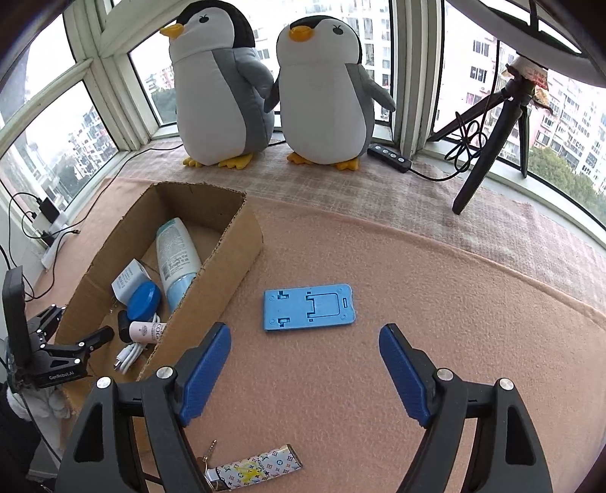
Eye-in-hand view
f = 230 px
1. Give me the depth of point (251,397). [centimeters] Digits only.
16.2
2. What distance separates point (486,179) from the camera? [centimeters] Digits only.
26.2
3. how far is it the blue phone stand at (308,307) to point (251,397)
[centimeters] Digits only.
9.0
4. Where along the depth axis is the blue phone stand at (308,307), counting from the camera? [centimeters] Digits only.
19.3
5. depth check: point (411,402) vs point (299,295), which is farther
point (299,295)
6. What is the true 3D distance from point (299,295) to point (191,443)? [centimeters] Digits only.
17.0
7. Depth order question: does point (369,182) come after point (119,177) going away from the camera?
no
